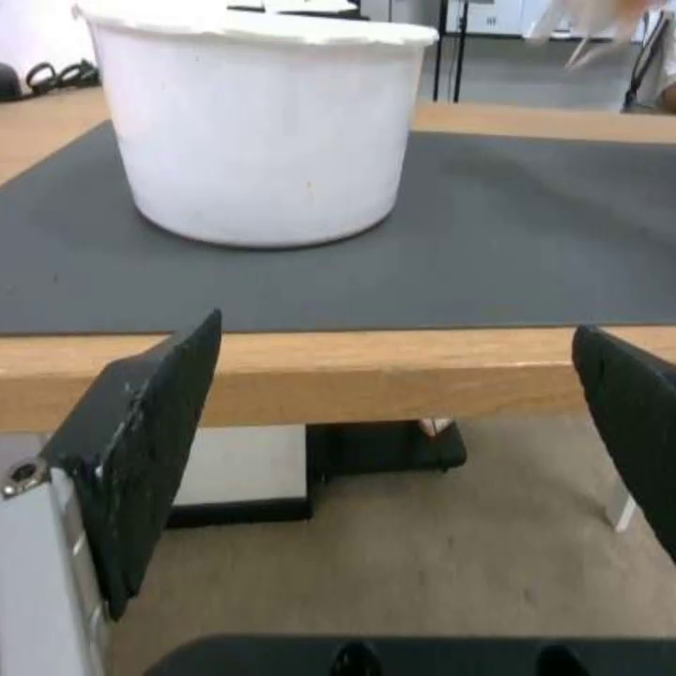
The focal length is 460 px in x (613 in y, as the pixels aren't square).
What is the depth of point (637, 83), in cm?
210.8
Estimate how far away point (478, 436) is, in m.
1.44
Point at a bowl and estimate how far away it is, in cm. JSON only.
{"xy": [257, 121], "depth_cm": 24.3}
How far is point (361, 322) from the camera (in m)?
0.24
